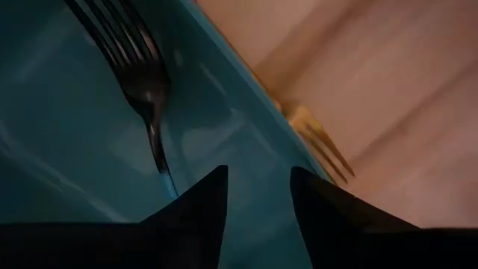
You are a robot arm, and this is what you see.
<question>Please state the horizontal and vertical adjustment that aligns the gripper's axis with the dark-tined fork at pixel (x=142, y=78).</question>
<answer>55 millimeters to the left and 43 millimeters up</answer>
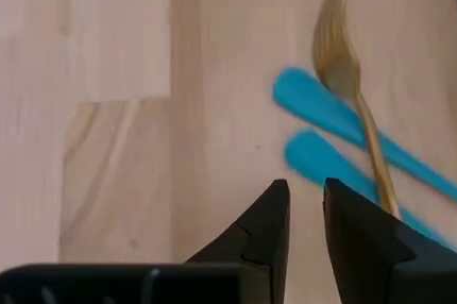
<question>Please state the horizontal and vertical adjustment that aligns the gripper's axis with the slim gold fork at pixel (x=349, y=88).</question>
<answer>20 millimeters to the right and 20 millimeters up</answer>
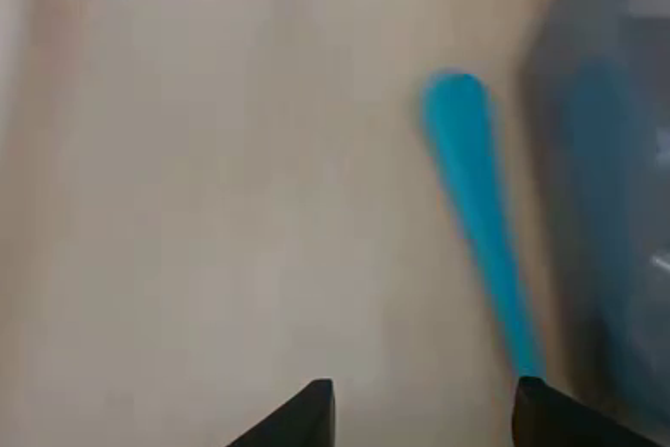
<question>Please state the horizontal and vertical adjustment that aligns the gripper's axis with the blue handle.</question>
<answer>16 millimeters to the right and 26 millimeters up</answer>
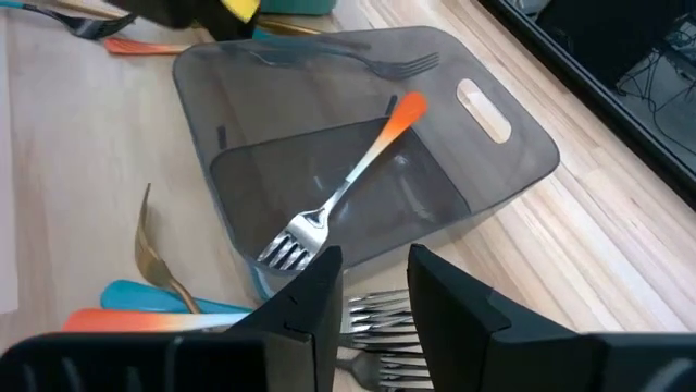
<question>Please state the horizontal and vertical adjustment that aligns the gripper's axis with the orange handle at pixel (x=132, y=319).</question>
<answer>114 millimeters to the left and 60 millimeters down</answer>
